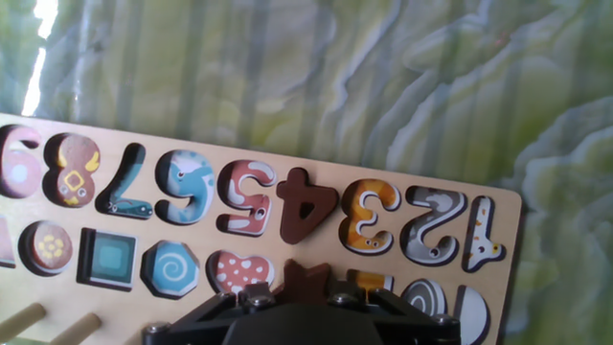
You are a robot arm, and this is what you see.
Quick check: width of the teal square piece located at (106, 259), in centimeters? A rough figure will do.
Probably around 4 centimeters.
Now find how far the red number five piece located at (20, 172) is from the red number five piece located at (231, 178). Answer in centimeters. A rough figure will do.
That's roughly 14 centimeters.
